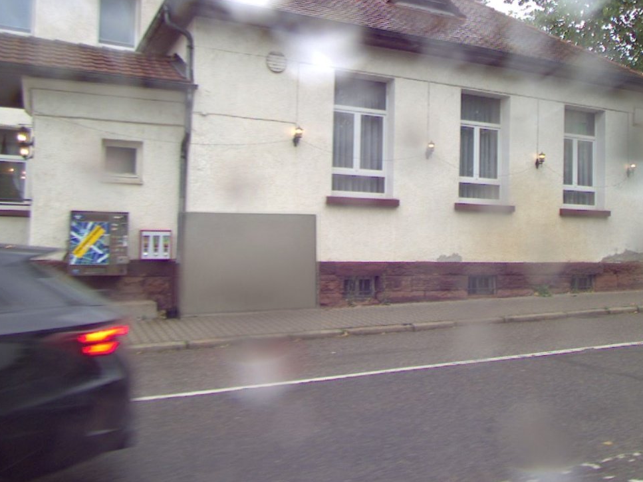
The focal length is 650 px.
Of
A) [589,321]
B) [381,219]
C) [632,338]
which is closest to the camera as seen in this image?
[632,338]

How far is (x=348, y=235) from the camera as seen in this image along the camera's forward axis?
1301cm

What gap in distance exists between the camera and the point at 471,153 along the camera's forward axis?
14.5 metres

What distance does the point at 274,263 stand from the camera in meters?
11.8

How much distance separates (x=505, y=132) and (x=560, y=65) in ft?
6.64

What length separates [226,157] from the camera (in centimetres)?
1200

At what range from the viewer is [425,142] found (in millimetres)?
13600

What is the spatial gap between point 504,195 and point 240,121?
628 cm

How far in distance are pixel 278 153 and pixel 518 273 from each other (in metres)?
6.26

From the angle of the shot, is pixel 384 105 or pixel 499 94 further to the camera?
pixel 499 94

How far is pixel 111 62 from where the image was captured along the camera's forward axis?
38.2ft

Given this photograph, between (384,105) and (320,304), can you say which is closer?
(320,304)

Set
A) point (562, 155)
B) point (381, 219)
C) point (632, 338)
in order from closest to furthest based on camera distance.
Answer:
point (632, 338)
point (381, 219)
point (562, 155)

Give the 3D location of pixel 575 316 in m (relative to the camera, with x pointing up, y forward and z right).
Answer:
(-1.28, 11.30, 4.47)

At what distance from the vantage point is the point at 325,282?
1273 cm

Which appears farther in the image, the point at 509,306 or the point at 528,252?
the point at 528,252

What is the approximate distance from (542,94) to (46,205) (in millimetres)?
10748

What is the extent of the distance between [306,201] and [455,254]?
363 cm

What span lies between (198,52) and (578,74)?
9039mm

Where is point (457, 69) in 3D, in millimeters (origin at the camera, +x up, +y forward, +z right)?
(3584, 13913, 2957)

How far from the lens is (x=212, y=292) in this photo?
11.3m

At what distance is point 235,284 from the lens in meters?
11.5

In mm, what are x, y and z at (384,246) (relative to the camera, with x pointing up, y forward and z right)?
(-118, 13357, 1297)
